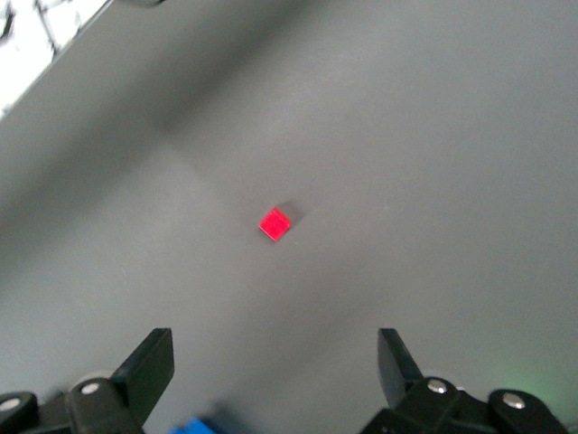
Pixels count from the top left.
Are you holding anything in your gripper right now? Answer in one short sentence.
No, there is nothing between the gripper fingers.
Distance, the red cube near [276, 224] to point [360, 218]?
roughly 138 millimetres
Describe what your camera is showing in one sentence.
A small red cube sits on a plain grey surface, with part of a blue object at the bottom edge and two black gripper fingers in the lower corners.
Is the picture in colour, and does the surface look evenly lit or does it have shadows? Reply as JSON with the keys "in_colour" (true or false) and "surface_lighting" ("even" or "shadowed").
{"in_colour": true, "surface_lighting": "shadowed"}
Depth estimate for point [32, 313], please.
roughly 615 millimetres
Tell me the distance from the camera to the red cube near [276, 224].
roughly 576 millimetres
